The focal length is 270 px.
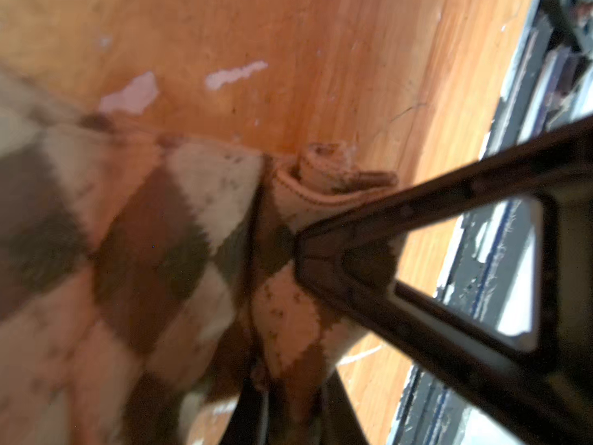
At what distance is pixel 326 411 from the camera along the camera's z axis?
0.069 meters

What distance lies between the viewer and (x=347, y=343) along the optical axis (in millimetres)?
77

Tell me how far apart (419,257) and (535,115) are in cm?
13.6

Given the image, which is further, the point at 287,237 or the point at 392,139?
the point at 392,139

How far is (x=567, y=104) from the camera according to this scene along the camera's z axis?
7.65 inches

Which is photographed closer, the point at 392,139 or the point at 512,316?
the point at 392,139

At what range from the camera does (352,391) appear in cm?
14.9

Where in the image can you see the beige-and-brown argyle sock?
[153,235]

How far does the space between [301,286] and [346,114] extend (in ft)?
0.196

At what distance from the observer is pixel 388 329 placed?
2.58 inches

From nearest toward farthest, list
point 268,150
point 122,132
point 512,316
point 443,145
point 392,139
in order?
point 122,132, point 268,150, point 392,139, point 443,145, point 512,316

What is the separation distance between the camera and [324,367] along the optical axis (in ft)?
0.250

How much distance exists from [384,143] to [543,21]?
152 mm

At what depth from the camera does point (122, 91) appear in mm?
62

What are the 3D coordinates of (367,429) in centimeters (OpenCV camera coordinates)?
(4.2, 11.5, 16.9)

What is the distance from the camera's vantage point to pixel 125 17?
0.191 ft

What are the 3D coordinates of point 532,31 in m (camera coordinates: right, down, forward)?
(0.141, -0.107, 0.163)
